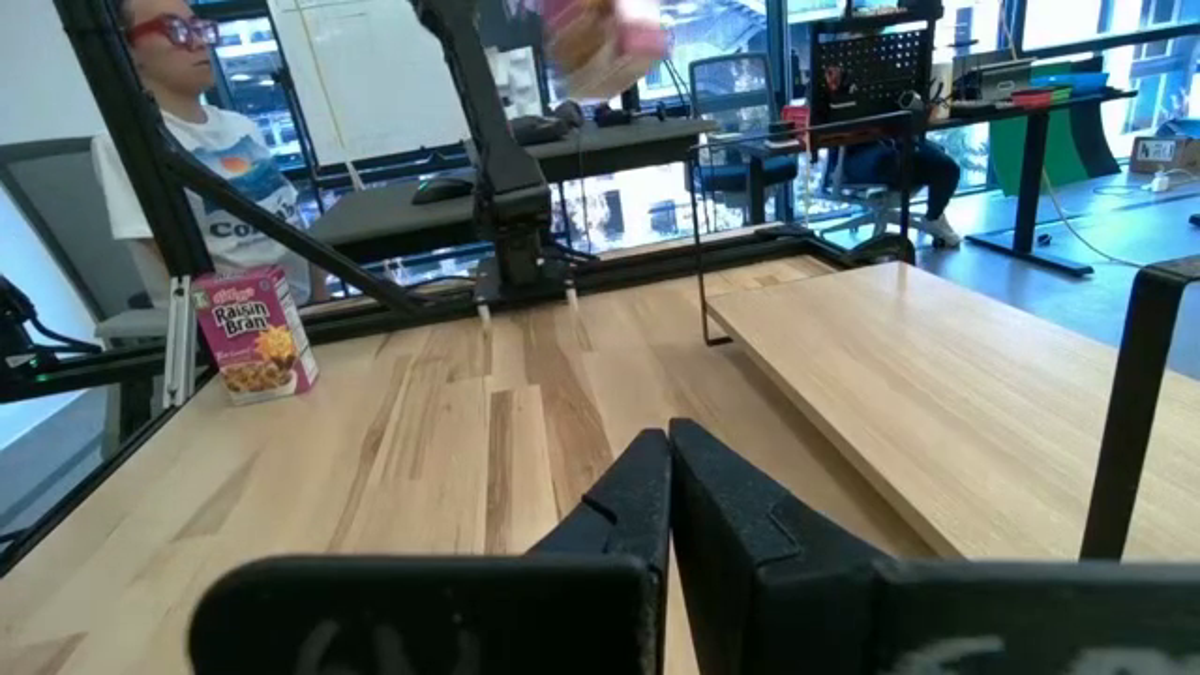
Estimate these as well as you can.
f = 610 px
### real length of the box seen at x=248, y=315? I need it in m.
0.123 metres

